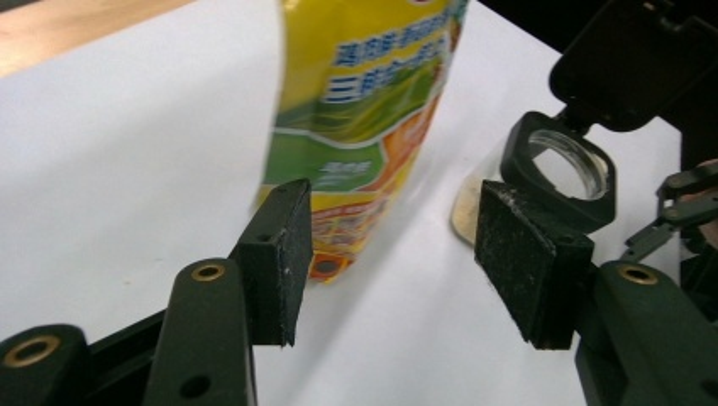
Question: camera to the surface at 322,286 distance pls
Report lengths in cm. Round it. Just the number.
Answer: 23

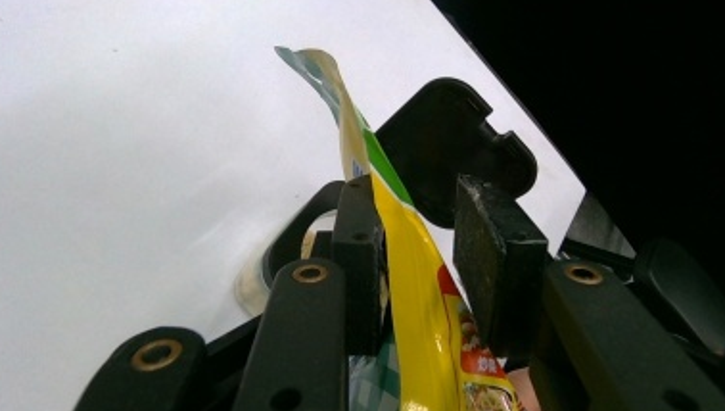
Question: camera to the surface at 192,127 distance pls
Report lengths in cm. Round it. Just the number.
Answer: 29

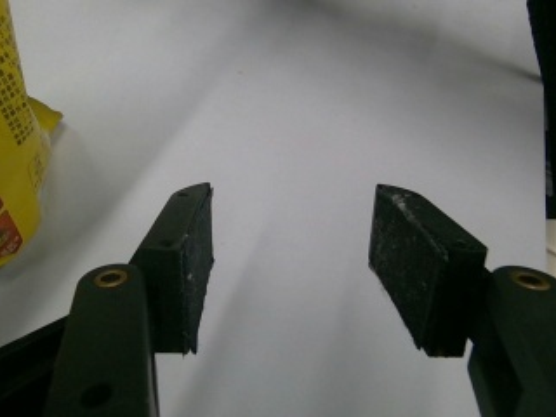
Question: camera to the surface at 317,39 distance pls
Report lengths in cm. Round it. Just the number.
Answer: 28

